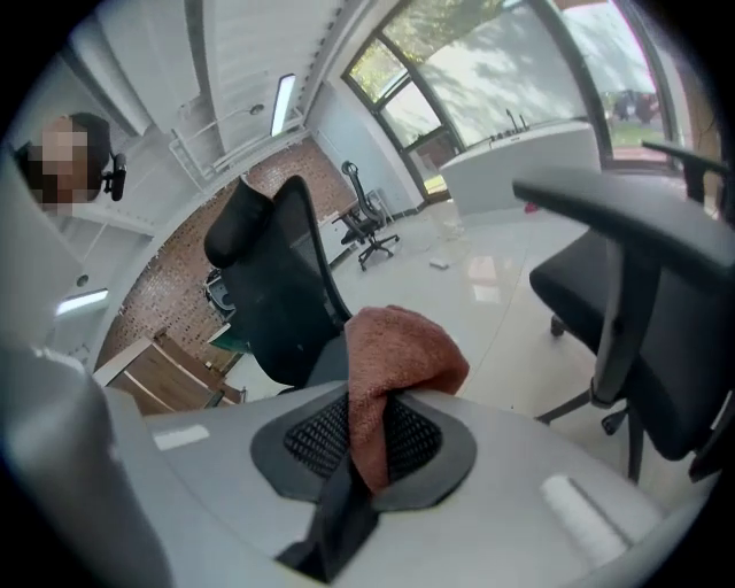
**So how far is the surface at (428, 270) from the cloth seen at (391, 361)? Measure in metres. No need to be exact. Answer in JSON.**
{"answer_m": 1.41}

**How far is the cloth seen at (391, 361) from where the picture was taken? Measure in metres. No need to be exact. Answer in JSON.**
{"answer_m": 0.09}

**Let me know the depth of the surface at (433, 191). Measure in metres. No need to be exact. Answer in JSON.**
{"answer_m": 2.57}

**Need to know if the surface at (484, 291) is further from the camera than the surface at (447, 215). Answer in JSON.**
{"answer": false}

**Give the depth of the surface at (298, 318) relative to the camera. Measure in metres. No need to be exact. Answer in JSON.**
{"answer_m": 0.48}

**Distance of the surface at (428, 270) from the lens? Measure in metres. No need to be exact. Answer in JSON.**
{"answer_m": 1.38}

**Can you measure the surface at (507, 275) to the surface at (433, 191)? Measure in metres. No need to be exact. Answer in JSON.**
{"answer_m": 2.38}

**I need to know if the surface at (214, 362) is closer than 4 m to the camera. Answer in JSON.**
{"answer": true}

